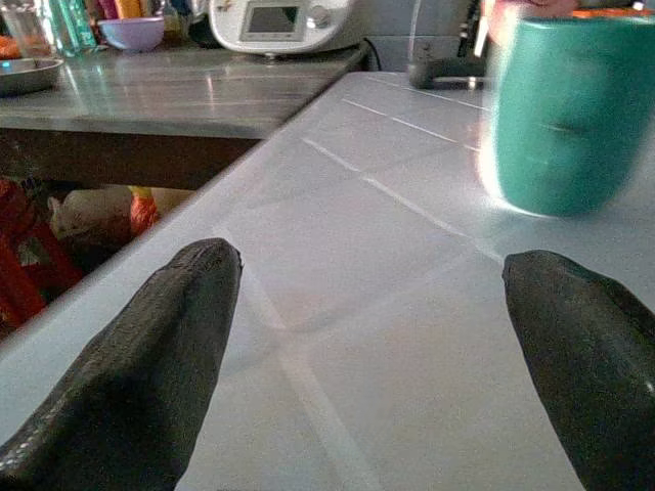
Query: Depth to the teal mug seen at (569, 112), please.
Result: About 183 millimeters.
Query: How far do you reckon the surface at (267, 418) is from the teal mug seen at (569, 112)?
Result: About 178 millimeters.
Query: Which is nearer to us in this shot, the surface at (194, 231) or the surface at (267, 418)?
Result: The surface at (267, 418).
